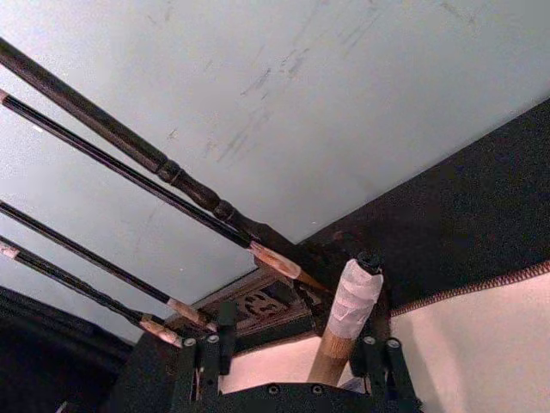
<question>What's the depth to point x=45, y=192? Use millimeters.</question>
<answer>about 539 mm</answer>
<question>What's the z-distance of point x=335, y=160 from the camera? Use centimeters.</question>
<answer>about 36.7 cm</answer>
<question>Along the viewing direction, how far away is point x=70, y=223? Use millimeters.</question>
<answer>about 591 mm</answer>
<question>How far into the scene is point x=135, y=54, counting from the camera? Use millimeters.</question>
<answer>about 330 mm</answer>
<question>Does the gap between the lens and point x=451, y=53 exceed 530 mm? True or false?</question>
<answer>false</answer>
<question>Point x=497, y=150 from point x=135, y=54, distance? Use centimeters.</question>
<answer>about 34.2 cm</answer>
